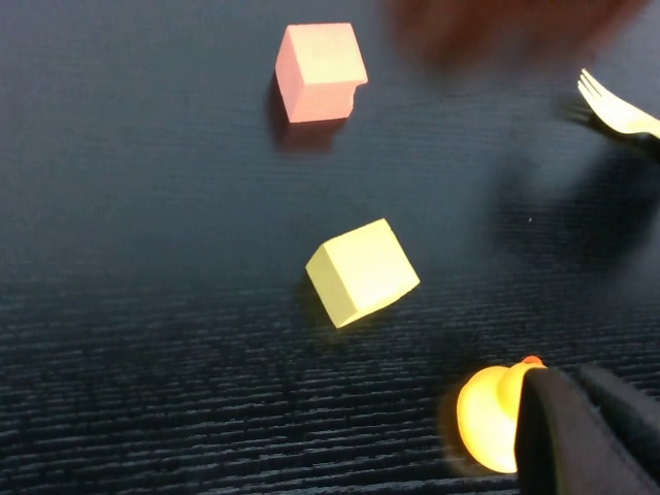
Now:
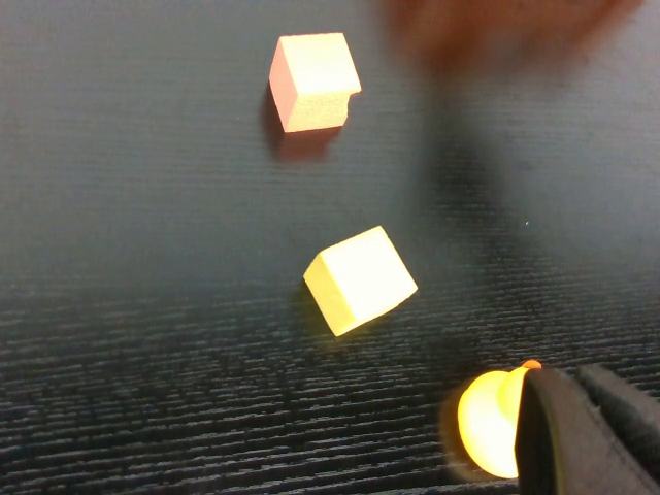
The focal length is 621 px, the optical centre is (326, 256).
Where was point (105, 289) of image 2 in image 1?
[107, 275]
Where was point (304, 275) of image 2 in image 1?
[306, 266]
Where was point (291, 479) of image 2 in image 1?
[289, 468]
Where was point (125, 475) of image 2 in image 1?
[123, 462]
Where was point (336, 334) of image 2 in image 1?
[337, 326]
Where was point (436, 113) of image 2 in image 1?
[442, 107]
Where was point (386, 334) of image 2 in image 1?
[386, 327]
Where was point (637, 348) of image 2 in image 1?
[637, 346]
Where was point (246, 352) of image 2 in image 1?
[247, 341]
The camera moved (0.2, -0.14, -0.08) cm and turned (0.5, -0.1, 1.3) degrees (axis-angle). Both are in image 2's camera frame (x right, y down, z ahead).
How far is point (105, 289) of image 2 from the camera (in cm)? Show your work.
In image 1: (107, 275)
Lens distortion: small
Without the rotation = (107, 275) rotated by (-0.5, 0.1, -1.3) degrees = (109, 285)
Disparity in x = 109 - 105 = 4 px, too small to triangulate
Depth ≈ 29.9 cm
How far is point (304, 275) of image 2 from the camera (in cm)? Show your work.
In image 1: (306, 266)
Lens distortion: small
Without the rotation = (306, 266) rotated by (-0.5, 0.1, -1.3) degrees = (307, 272)
Disparity in x = 307 - 304 = 3 px, too small to triangulate
Depth ≈ 32.3 cm
